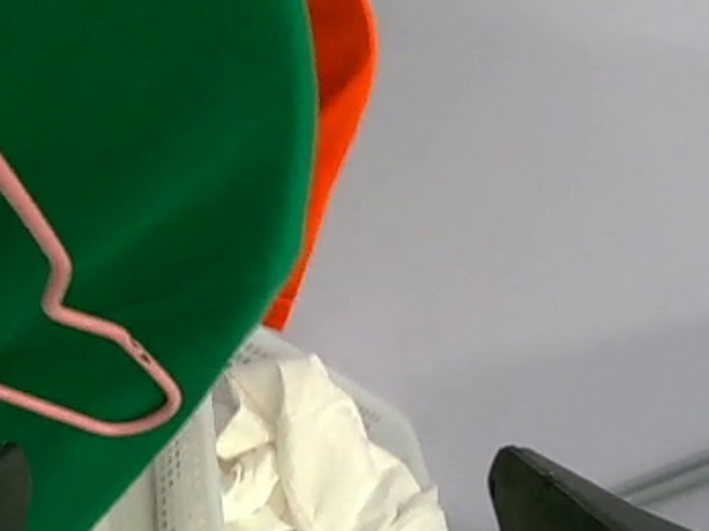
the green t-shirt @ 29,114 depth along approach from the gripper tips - 0.130 m
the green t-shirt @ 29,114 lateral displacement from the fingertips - Left by 0.073 m
